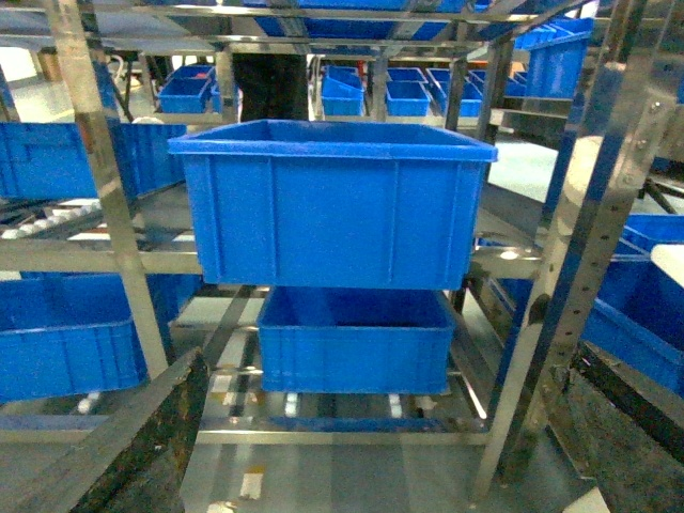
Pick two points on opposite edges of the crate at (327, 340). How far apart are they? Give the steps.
Physical size ≈ 40.2 cm
Edge pixels: (259, 339), (448, 343)
Size in the image = √((448 - 259)² + (343 - 339)²) = 189 px
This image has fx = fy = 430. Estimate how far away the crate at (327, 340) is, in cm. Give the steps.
Depth = focal length · physical size / size in the image = 430 · 40.2 / 189 = 91.5 cm
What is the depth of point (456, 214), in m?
0.483
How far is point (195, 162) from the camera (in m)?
0.462
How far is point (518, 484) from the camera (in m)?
1.069
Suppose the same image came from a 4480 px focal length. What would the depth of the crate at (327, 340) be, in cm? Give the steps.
Depth = focal length · physical size / size in the image = 4480 · 40.2 / 189 = 952.9 cm
